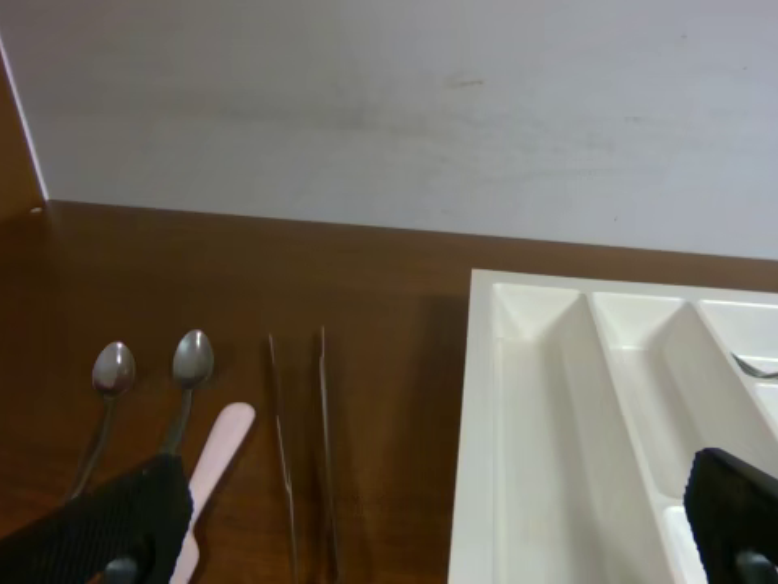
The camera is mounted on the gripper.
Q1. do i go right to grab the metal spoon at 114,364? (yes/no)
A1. no

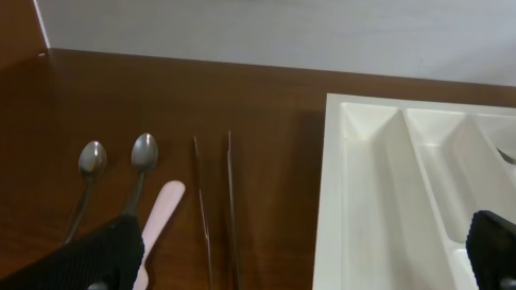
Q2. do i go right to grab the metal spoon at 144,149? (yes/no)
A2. no

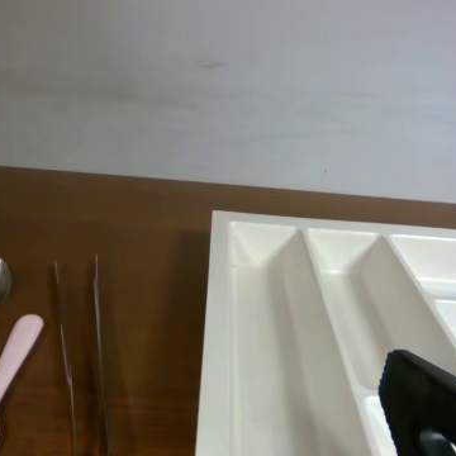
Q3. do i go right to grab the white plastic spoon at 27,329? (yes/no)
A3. no

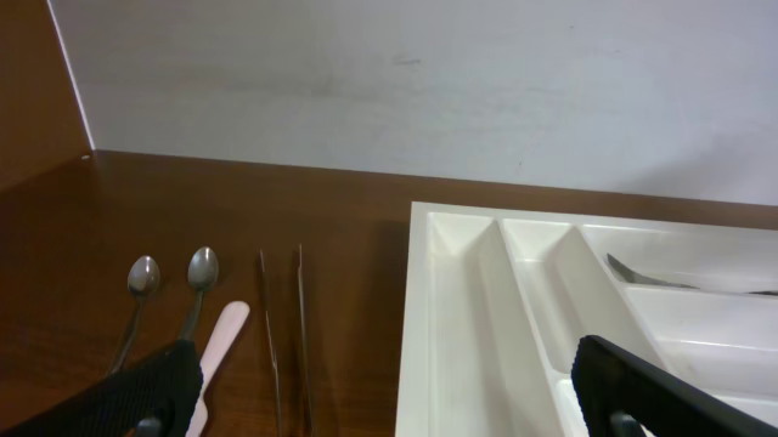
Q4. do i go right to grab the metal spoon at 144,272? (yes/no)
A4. no

